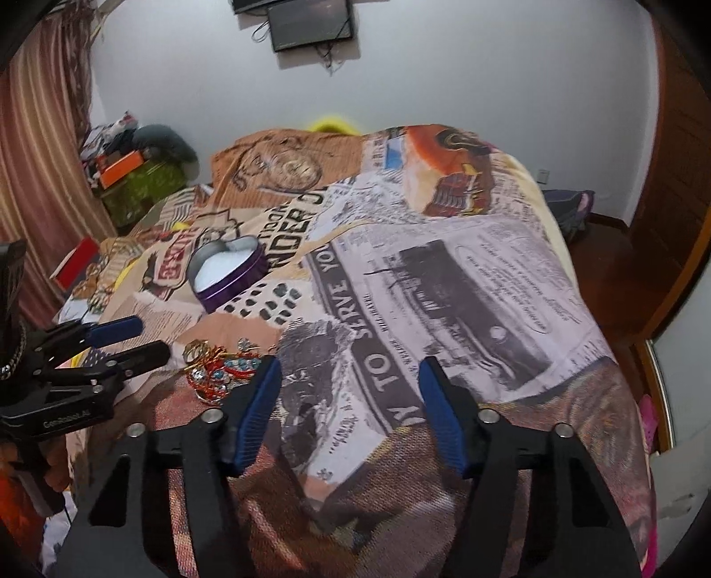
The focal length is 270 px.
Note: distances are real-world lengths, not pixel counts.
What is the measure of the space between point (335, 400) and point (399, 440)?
4.5 cm

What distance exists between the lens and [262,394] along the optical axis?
8.9 cm

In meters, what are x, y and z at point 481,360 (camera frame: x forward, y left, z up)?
(0.172, -0.095, -0.046)

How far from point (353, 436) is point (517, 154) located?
5.309 feet

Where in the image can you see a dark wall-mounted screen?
(310, 22)

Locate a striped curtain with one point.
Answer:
(40, 147)

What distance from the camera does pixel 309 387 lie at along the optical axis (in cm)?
15.7

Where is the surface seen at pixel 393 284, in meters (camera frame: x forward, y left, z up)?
(0.236, -0.041, 0.009)

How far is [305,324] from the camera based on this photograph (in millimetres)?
202

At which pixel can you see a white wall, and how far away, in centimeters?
(444, 66), 91.0 centimeters

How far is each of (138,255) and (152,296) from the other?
0.657m

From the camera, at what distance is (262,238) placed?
357 mm

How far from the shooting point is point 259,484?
0.097m

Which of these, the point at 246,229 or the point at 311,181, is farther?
the point at 311,181

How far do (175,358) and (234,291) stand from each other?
0.113m

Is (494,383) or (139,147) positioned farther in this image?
(139,147)

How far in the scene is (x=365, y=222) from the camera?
0.294m

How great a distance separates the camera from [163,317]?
0.278 meters

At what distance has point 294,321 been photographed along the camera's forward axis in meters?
0.206

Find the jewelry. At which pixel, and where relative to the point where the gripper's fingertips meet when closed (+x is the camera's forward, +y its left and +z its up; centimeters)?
[218, 371], offset (4.3, 9.1, -1.7)

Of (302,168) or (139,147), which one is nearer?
(302,168)
